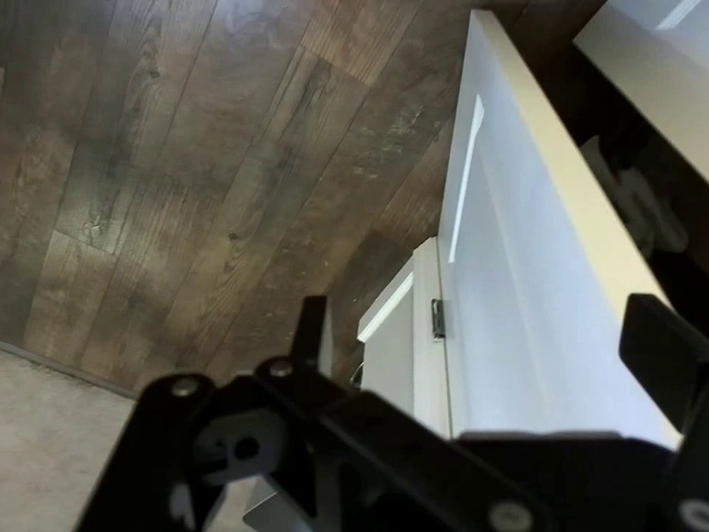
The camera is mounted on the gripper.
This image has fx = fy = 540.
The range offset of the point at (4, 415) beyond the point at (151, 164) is 50.2 centimetres.
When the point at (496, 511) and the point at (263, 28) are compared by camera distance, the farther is the point at (263, 28).
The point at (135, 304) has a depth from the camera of 137.6 centimetres.
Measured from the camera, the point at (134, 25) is 99.3 centimetres away.
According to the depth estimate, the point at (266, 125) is 108.2 centimetres from the camera.
